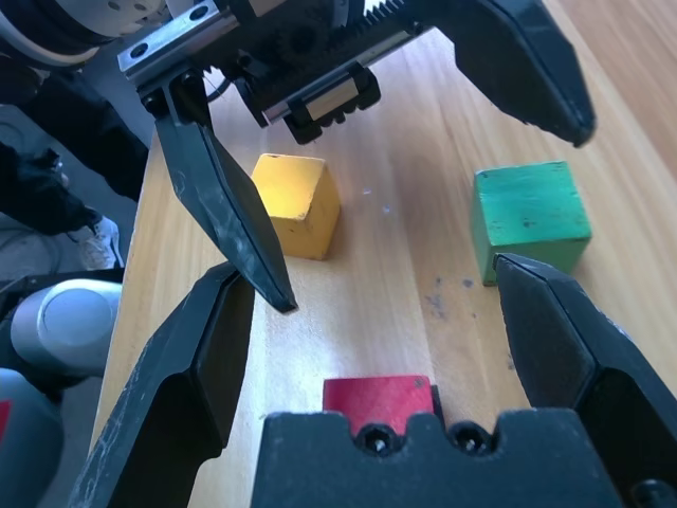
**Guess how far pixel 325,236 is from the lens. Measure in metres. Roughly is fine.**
0.24 metres

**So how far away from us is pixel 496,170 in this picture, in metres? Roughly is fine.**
0.19 metres

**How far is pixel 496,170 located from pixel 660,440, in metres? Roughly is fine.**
0.15 metres

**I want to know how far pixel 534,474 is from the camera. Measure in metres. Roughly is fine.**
0.05 metres

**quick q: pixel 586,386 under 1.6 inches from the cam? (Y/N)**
N

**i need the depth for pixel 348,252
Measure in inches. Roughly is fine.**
9 inches

